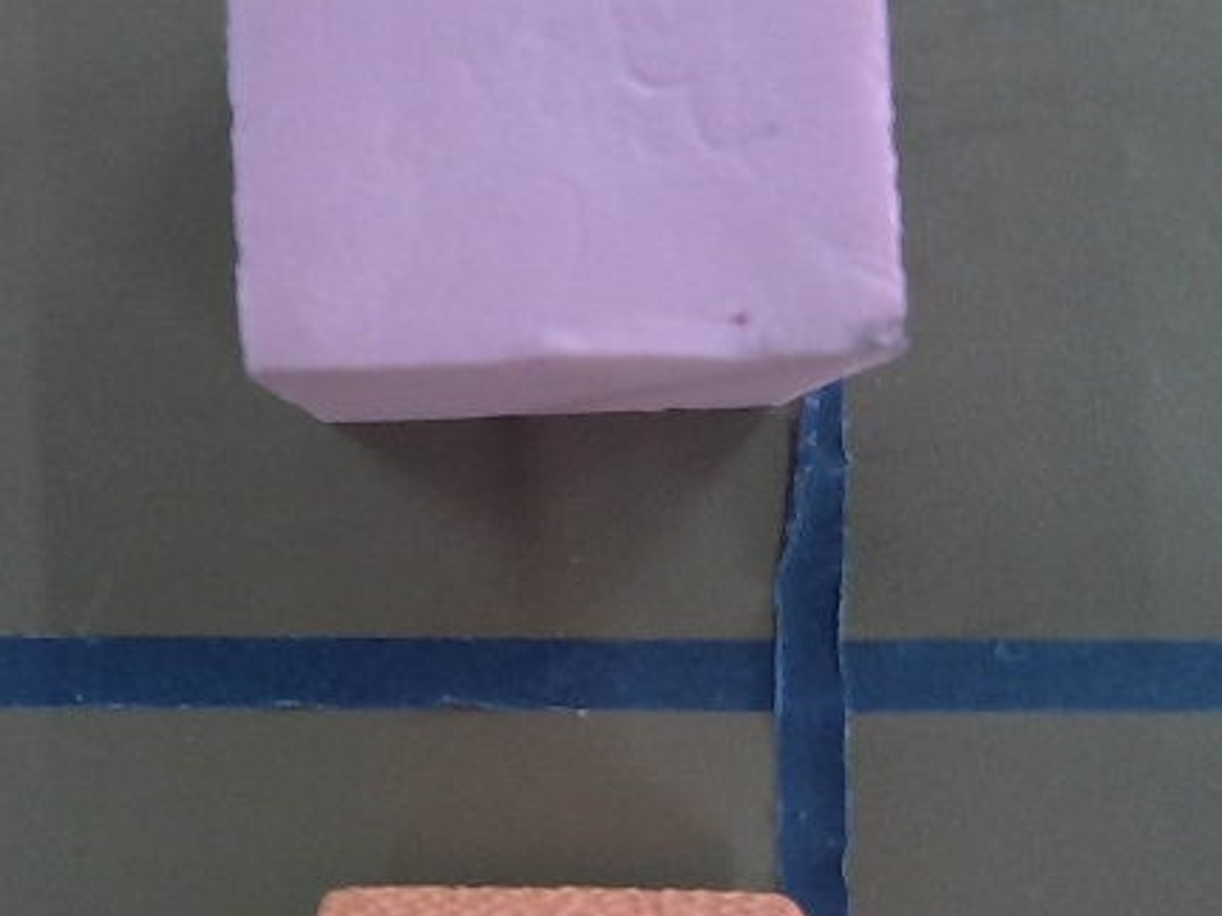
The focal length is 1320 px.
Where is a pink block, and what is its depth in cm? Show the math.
Location: (562, 92)
Endpoints: (233, 106), (888, 82)
Apparent size = sqrt((888 - 233)^2 + (106 - 82)^2) = 655 px
Physical size: about 6.2 cm
Distance = focal length * physical size / apparent size = 1320 * 6.2 / 655 = 12.5 cm
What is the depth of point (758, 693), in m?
0.179
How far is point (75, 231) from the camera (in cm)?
18.4
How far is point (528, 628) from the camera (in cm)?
18.0
